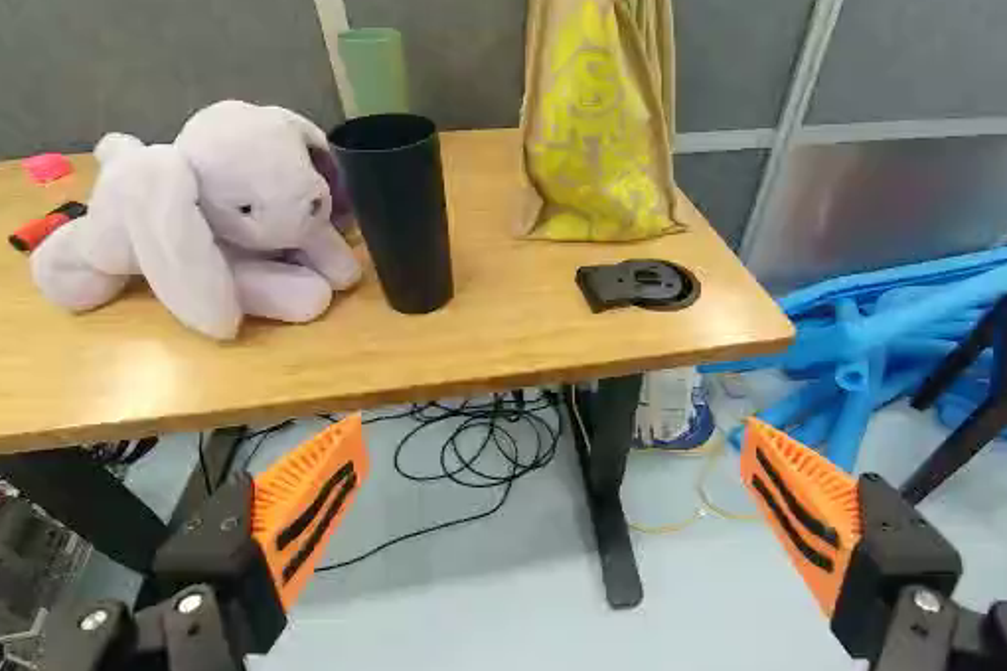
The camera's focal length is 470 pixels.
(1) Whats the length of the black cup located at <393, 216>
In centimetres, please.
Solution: ~17.8 cm.
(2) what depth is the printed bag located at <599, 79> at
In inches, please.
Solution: ~16.8 in.
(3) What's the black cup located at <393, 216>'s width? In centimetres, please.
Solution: ~7.3 cm.
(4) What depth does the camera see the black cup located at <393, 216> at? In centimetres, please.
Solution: ~38.5 cm.
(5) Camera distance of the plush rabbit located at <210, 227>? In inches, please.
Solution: ~15.1 in.
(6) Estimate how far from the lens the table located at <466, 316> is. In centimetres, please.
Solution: ~46.9 cm.
